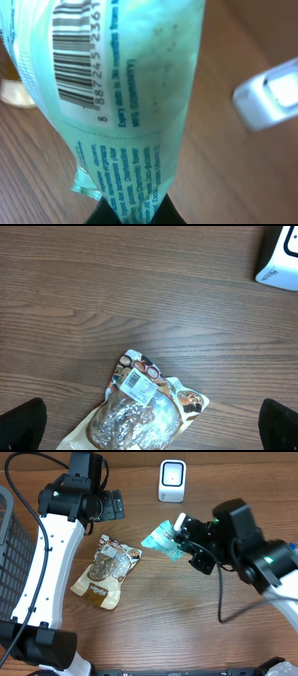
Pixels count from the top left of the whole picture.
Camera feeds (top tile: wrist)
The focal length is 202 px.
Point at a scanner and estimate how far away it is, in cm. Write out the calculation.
Pixel: (280, 93)
Opposite edges: (269, 69), (291, 118)
Size in the image = √((291 - 269)² + (118 - 69)²) = 54 px
Real size ≈ 9.6 cm
Depth = focal length · real size / size in the image = 202 · 9.6 / 54 = 35.9 cm
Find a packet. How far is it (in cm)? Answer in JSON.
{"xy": [125, 93], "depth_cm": 5.3}
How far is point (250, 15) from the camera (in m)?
0.504
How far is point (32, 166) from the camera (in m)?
0.332
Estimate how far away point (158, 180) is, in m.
0.066
